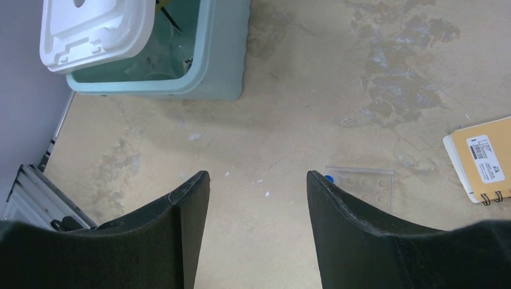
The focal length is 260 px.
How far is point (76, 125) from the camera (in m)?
0.546
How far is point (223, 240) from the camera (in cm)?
39.9
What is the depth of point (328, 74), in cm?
35.9
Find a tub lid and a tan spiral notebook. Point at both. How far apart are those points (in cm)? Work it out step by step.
Tub lid: at (94, 30), depth ~ 27.3 cm
Tan spiral notebook: at (478, 144), depth ~ 28.2 cm
Offset in the image plane ~ 42.9 cm
Depth offset = 28.2 - 27.3 = 0.9 cm
Straight-line distance = sqrt(offset in the image plane**2 + depth offset**2) = sqrt(42.9**2 + 0.9**2) = 42.9 cm
